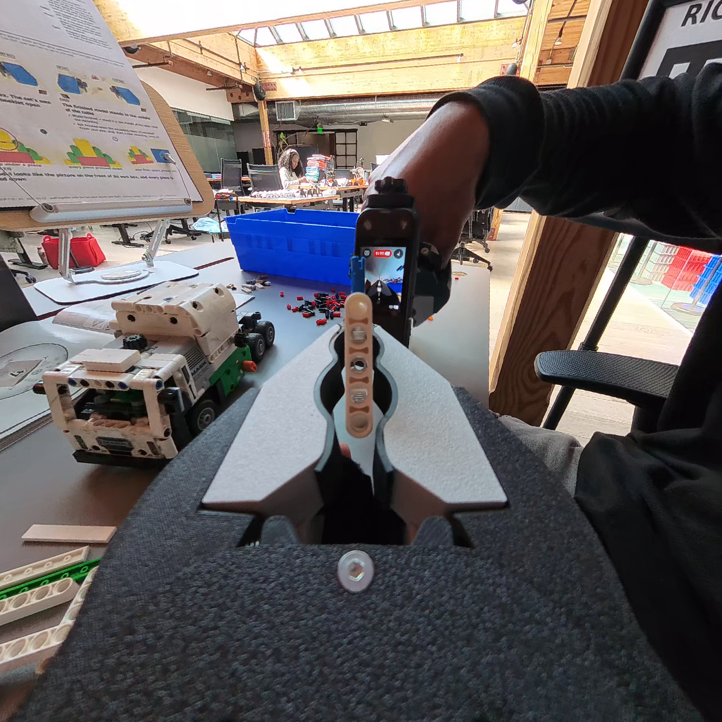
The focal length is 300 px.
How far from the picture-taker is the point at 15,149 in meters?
0.390

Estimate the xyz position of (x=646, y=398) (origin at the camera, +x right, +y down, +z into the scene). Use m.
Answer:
(0.353, 0.046, 0.375)

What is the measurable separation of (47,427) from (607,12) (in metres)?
1.026

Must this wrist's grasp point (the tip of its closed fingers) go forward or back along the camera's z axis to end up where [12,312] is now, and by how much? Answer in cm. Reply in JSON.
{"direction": "forward", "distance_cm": 20.6}

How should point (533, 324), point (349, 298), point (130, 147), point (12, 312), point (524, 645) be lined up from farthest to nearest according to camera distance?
point (533, 324) → point (130, 147) → point (12, 312) → point (349, 298) → point (524, 645)

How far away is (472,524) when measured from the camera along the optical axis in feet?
0.198

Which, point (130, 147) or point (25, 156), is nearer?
point (25, 156)

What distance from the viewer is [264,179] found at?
12.879 ft

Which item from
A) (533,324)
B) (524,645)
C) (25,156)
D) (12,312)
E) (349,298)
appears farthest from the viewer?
(533,324)

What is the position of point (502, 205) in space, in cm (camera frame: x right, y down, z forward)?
(13.6, -14.9, 29.0)

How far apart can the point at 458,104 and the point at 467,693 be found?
0.313 meters

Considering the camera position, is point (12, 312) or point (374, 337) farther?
point (12, 312)

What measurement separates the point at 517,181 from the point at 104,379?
0.339m

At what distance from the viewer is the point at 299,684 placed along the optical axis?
0.039 m

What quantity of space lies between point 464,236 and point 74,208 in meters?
3.428

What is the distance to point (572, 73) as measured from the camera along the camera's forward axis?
2.206 feet

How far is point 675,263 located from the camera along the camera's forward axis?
9.066 feet

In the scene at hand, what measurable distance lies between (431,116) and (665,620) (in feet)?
1.339

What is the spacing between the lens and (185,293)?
233 millimetres

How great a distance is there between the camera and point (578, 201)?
295mm

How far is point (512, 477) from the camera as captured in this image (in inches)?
2.74

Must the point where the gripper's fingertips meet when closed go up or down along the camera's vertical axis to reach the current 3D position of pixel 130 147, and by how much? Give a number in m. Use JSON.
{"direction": "up", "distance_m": 0.332}

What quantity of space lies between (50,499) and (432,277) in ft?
1.007

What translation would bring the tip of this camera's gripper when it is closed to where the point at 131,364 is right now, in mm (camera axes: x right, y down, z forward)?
(-143, 17, 35)

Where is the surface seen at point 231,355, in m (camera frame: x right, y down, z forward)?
(-0.113, -0.005, 0.266)

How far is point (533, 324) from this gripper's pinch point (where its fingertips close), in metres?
0.852

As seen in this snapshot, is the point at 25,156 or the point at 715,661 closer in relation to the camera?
the point at 715,661
